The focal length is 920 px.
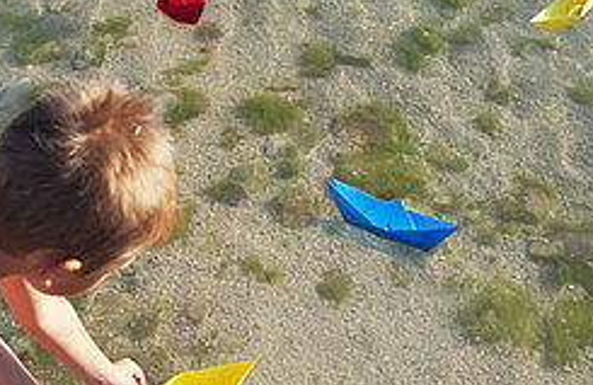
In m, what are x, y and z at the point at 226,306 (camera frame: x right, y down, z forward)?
(-0.27, 0.45, 3.61)

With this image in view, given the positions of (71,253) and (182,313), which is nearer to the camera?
(71,253)

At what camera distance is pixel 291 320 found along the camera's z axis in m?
3.56

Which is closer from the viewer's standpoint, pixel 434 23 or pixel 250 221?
pixel 250 221

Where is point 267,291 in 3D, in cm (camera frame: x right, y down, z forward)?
(-11, 40, 367)

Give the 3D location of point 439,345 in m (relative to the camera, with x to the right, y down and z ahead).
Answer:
(0.55, 0.58, 3.49)

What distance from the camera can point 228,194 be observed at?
405cm

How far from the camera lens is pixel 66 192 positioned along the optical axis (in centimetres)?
187

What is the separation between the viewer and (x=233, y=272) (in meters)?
3.74

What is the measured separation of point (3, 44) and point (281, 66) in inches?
56.5

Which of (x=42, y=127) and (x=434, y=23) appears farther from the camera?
(x=434, y=23)

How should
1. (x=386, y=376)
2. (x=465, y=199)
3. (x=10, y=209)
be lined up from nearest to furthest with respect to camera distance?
(x=10, y=209) < (x=386, y=376) < (x=465, y=199)

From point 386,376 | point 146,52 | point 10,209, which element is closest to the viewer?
point 10,209

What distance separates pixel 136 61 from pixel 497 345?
2.35 meters

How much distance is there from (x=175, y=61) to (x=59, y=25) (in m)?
0.70

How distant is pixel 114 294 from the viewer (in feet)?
12.0

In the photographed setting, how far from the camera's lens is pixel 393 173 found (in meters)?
4.14

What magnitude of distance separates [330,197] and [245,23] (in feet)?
4.48

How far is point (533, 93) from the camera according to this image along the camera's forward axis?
4.54 meters

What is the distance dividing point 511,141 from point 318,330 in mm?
1427

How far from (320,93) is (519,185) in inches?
42.6

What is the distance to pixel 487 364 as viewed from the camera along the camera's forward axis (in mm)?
3428

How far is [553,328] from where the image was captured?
11.6 feet
